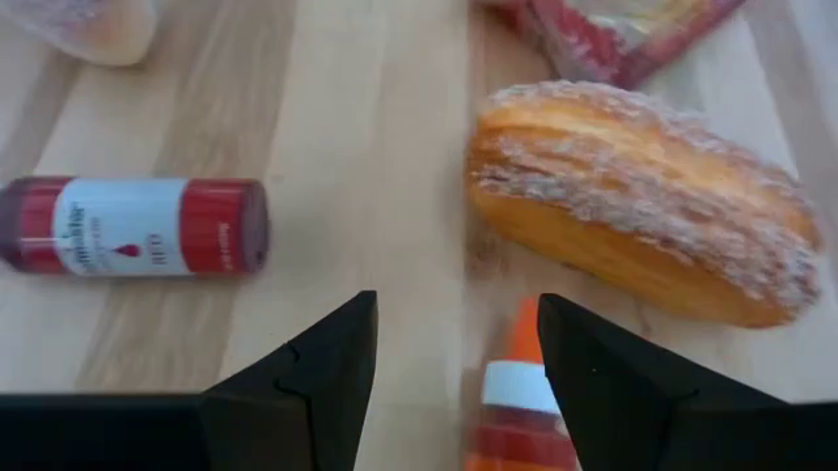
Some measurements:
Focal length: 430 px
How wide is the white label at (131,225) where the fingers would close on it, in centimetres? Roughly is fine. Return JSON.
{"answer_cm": 4}

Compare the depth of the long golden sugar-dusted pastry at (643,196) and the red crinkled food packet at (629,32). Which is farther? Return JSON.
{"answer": "red crinkled food packet"}

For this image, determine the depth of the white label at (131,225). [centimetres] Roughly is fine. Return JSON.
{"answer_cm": 14}

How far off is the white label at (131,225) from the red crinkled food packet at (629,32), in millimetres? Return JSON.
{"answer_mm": 244}

